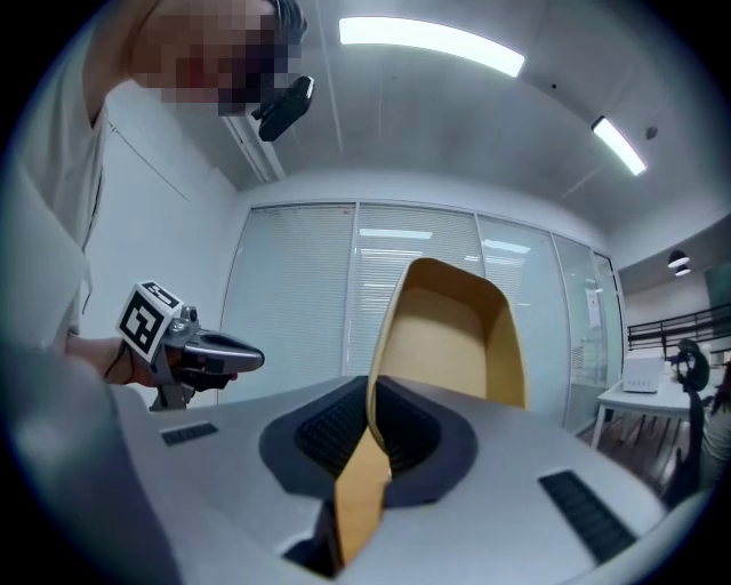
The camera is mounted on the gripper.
Q: Judge whether the point at column 251, row 145 lies more than 2 metres away from the camera.
A: no
Q: Please tell me the depth of the point at column 262, row 170 as seen from the camera. Measure in meters. Just the number.
A: 1.37
Q: Would the point at column 386, row 287 be more than 0.9 metres from the camera in this shot?
A: yes
Q: I need the actual distance from the point at column 251, row 145 to the point at column 411, row 175, not the on-screen one. Measure in meters. Just the number.
A: 1.53
Q: Of the point at column 235, row 258 and the point at column 299, row 399, which lies nearer to the camera?
A: point at column 299, row 399
Q: What's the distance from my viewpoint to the point at column 411, row 175? Measure in meters. Just the number.
A: 1.48
Q: What is the direct line distance between the point at column 235, row 258 and the point at column 288, row 136? Measure in meters. Just the number.
A: 1.46
Q: Estimate the distance between the camera and the point at column 288, row 136. Measure in meters. Just the number.
A: 1.43
